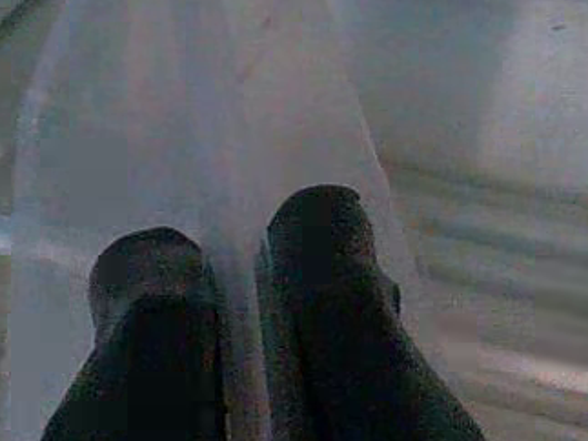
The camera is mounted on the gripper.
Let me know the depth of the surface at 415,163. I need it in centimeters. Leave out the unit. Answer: 45
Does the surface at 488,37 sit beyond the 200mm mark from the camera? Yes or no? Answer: Yes.
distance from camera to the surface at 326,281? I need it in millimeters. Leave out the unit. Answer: 83
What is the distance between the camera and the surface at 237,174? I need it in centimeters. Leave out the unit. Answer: 10
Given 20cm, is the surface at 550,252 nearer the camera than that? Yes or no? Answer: No.
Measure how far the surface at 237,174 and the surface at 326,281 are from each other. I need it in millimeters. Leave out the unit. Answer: 27
